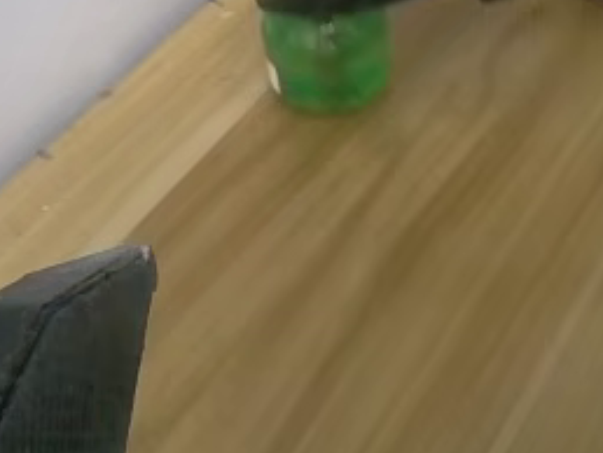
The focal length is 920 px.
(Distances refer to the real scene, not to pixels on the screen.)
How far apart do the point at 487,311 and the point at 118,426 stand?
18.3 centimetres

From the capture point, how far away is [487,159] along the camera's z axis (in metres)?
0.29

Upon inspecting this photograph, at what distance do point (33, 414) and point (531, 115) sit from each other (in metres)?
0.26

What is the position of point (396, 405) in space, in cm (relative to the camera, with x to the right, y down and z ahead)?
(2.5, 4.7, 24.7)

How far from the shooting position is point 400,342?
25.9 centimetres

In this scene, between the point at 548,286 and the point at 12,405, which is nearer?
the point at 12,405

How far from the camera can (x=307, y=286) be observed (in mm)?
274

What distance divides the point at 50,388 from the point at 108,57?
0.29 meters

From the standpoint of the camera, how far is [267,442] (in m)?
0.24

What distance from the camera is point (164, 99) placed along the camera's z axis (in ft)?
1.09

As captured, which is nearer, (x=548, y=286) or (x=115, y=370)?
(x=115, y=370)

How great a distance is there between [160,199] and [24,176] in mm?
49

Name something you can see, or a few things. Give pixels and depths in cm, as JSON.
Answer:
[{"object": "green bottle", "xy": [326, 64], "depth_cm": 30.5}]

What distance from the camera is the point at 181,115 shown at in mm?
326

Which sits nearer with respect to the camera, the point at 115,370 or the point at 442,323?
the point at 115,370

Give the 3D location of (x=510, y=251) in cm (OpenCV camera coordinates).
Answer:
(6.3, 0.7, 27.2)

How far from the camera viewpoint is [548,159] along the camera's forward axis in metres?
0.29

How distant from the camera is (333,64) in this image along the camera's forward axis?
1.002 feet
